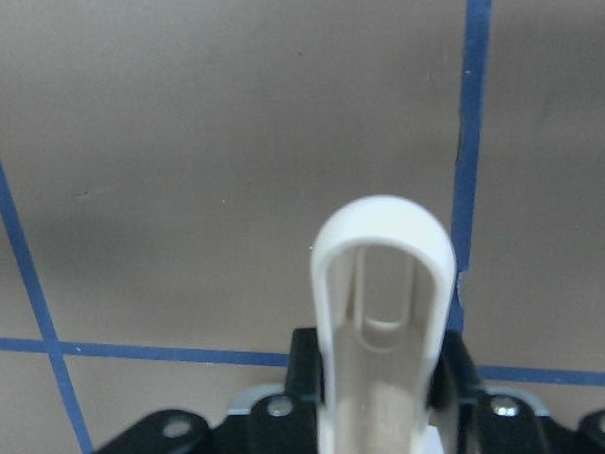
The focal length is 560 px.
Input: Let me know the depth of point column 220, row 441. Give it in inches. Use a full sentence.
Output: Relative to the camera, point column 220, row 441 sits at a depth of 4.2 inches.
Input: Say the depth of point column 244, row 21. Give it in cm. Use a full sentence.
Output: From the lens, point column 244, row 21 is about 24.8 centimeters away.
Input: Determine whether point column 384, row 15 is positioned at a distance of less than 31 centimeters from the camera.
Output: yep
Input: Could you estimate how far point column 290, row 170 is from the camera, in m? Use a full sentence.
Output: The estimated depth of point column 290, row 170 from the camera is 0.271 meters.
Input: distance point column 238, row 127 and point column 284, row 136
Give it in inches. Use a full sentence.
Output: Point column 284, row 136 lies at a distance from point column 238, row 127 of about 0.9 inches.
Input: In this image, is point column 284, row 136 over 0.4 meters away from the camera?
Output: nope
